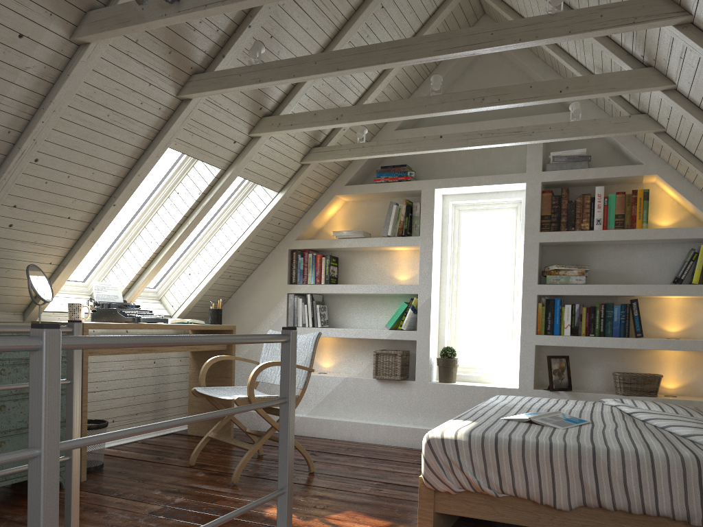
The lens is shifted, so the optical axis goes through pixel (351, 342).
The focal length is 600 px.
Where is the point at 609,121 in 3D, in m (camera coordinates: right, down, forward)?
(1.36, -1.16, 3.17)

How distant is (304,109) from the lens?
3.52 m

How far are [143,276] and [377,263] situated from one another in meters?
1.67

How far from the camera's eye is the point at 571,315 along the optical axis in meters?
3.81

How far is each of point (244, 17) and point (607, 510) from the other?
2528mm

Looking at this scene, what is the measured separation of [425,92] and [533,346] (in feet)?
6.13

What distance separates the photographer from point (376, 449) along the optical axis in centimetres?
407

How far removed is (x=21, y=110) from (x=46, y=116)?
0.09 meters

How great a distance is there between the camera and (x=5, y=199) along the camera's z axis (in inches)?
104

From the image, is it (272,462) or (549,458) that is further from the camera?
(272,462)

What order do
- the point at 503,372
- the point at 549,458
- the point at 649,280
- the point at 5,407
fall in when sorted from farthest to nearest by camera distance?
the point at 503,372
the point at 649,280
the point at 5,407
the point at 549,458

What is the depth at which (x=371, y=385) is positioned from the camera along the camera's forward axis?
432 cm

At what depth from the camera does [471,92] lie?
2.86 metres

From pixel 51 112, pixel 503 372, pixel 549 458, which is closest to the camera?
pixel 549 458

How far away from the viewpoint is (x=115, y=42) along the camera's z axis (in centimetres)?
240

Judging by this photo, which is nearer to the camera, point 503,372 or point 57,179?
point 57,179

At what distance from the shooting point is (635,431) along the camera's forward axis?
222 cm

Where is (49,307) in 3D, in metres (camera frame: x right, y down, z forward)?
(-1.74, -0.20, 3.49)

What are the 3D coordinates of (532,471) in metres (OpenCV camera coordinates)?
(0.62, 0.44, 2.06)

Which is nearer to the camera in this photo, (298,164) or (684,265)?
(684,265)

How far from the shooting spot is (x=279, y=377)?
355 centimetres

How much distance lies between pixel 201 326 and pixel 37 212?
1.27m

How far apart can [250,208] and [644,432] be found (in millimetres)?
2881
